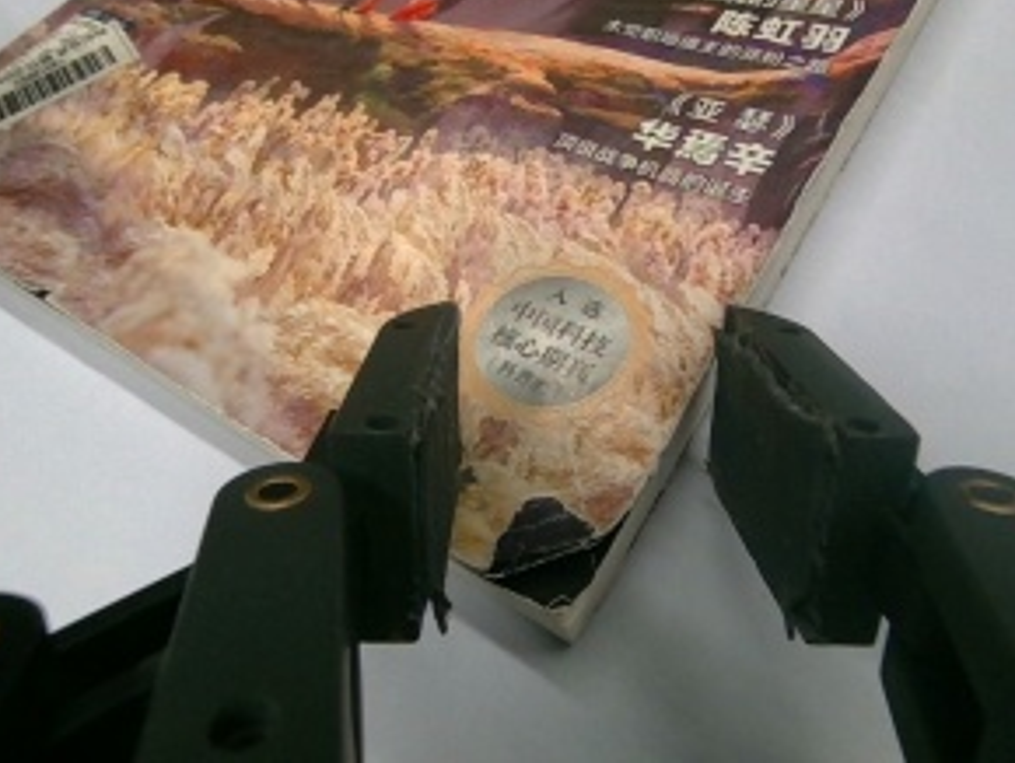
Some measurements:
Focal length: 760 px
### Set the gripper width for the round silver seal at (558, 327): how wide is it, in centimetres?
roughly 2.2 centimetres

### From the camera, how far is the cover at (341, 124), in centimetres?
14.9 centimetres or so.

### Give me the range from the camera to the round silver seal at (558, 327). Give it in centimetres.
Depth: 11.8 centimetres.

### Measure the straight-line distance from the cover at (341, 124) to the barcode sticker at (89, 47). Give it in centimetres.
I'd say 7.2 centimetres.

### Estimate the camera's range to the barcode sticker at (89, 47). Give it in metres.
It's 0.173 metres away.

